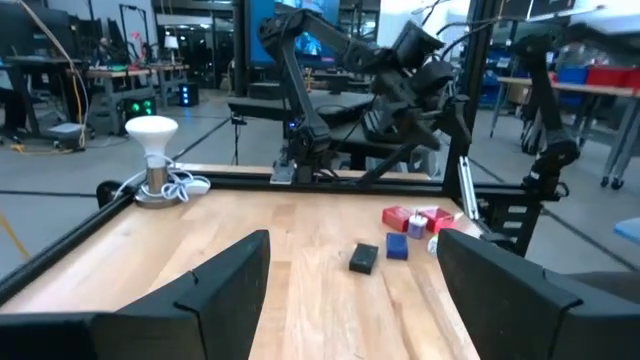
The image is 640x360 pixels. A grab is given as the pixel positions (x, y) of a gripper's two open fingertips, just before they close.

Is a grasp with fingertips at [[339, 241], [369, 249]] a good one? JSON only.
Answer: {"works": false, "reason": "slips"}

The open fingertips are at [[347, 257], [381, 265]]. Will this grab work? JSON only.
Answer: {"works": true}

